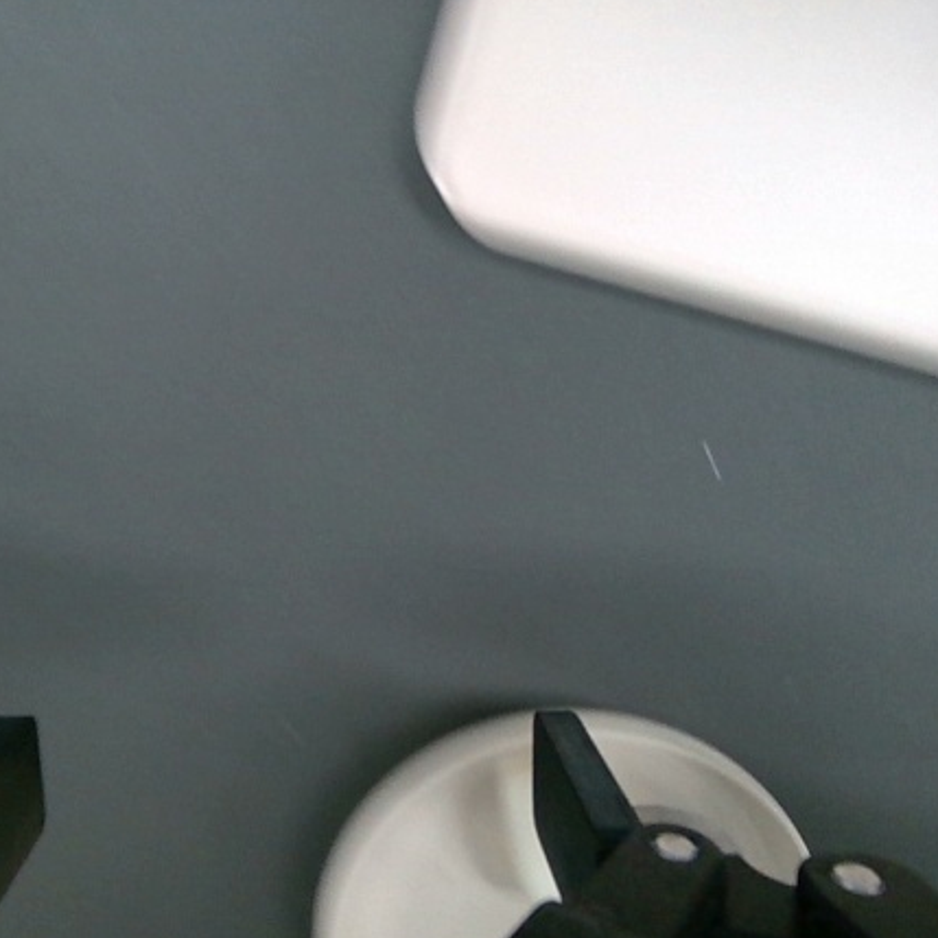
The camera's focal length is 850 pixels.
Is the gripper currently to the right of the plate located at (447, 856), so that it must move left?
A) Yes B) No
B
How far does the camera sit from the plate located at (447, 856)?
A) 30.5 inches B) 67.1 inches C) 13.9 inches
C
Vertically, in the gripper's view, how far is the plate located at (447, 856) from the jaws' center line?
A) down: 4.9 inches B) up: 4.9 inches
A
